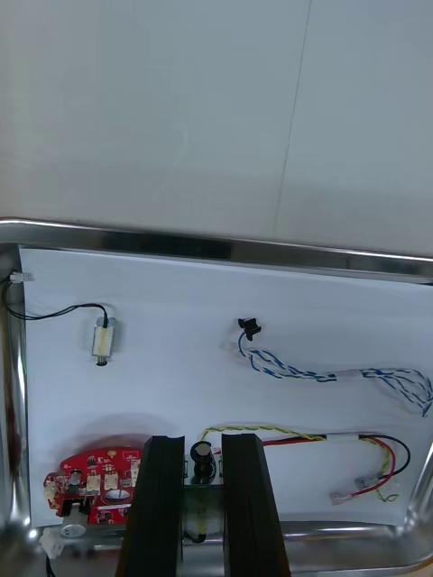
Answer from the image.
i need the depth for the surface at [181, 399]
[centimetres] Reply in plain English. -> Depth: 23.3 cm.
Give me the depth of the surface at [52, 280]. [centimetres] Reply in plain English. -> The depth is 19.7 cm.
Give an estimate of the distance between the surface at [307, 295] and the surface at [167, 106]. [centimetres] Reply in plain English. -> 13.3 cm or so.
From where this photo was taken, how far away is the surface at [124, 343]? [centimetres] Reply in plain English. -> I'd say 21.5 cm.
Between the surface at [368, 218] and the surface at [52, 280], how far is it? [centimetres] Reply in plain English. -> approx 18.5 cm
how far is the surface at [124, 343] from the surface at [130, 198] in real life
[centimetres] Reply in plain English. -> I'd say 8.6 cm.
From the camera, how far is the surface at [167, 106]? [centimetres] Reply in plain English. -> I'd estimate 17.7 cm.
